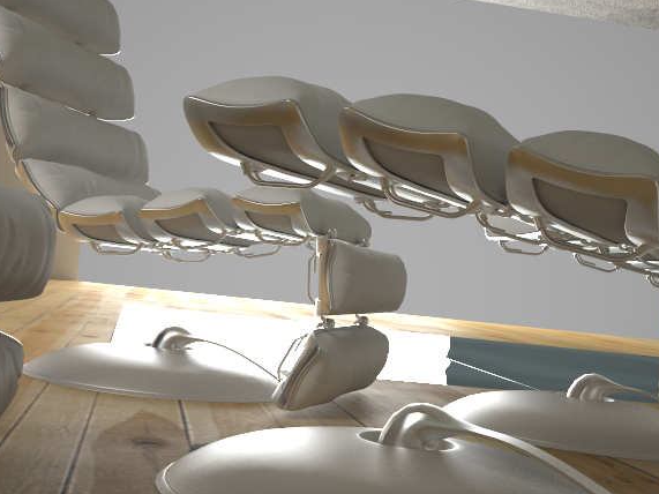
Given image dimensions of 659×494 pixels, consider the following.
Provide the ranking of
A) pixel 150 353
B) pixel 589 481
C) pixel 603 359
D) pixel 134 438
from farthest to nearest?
pixel 603 359 → pixel 150 353 → pixel 134 438 → pixel 589 481

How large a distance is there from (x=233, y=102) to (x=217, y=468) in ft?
1.23

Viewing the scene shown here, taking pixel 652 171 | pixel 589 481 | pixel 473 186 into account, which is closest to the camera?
pixel 652 171

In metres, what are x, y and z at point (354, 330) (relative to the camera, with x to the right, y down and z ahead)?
(0.05, 0.16, 2.01)

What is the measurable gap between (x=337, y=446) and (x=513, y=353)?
3.16 meters

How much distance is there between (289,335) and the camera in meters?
3.80

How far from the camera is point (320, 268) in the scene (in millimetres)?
1678

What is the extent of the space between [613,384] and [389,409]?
0.42 metres

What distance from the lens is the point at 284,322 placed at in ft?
15.3

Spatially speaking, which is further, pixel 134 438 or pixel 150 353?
pixel 150 353

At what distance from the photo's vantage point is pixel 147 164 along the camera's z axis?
231 centimetres

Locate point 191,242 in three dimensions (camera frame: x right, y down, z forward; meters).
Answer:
(-0.26, -0.01, 1.92)

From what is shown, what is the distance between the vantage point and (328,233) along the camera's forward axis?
1795 millimetres

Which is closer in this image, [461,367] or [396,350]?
[461,367]

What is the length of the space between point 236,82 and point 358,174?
16cm

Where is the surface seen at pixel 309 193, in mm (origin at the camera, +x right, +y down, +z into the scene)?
(-34, -94, 1789)

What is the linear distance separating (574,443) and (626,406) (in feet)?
0.74

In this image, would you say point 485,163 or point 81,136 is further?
point 81,136

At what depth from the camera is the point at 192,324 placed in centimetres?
380

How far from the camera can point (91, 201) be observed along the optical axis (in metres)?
1.80

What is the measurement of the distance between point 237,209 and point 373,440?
646 millimetres

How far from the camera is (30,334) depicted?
2.72 m

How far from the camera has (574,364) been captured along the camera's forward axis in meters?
3.92
